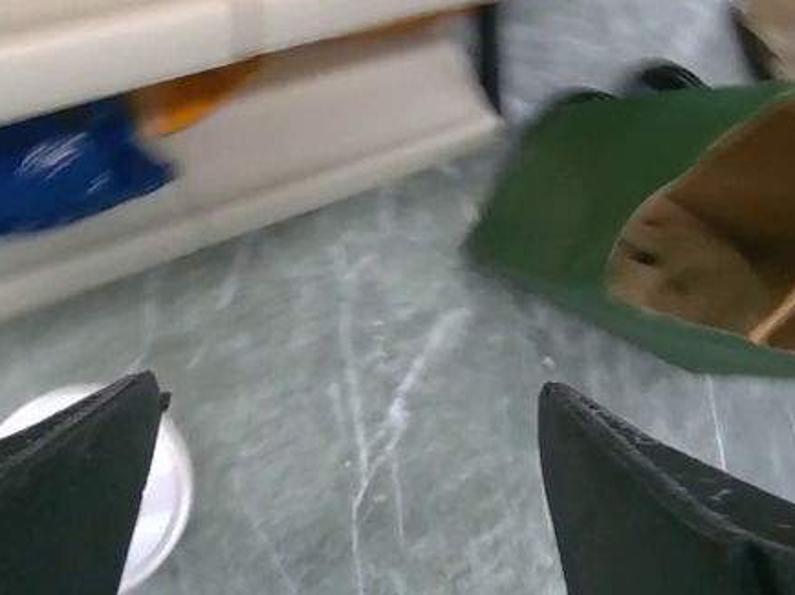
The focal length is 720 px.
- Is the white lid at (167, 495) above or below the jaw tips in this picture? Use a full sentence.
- The white lid at (167, 495) appears below the jaw tips in the picture.
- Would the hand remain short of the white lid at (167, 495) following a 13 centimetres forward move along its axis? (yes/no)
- no
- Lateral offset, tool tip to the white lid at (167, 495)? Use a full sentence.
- The left/right gap between the gripper fingers and the white lid at (167, 495) measures 3.3 inches left.
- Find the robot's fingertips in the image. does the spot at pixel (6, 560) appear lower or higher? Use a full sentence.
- The spot at pixel (6, 560) is lower in the image.
